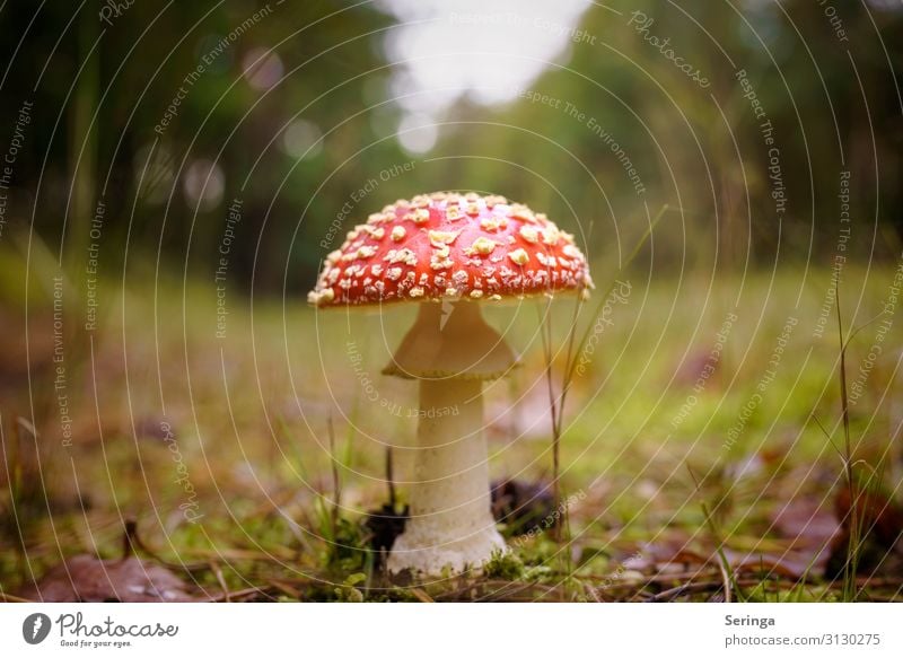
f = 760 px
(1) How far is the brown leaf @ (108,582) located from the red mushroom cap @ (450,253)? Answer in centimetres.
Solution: around 18.3cm
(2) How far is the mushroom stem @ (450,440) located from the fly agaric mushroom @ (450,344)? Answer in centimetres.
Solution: around 4.0cm
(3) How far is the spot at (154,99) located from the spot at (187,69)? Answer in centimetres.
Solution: around 2.3cm
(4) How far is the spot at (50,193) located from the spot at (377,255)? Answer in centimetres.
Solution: around 19.8cm
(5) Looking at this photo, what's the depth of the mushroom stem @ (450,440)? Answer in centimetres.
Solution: around 31.6cm
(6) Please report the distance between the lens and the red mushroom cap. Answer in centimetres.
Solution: around 26.8cm
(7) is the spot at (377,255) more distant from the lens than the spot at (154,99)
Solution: no
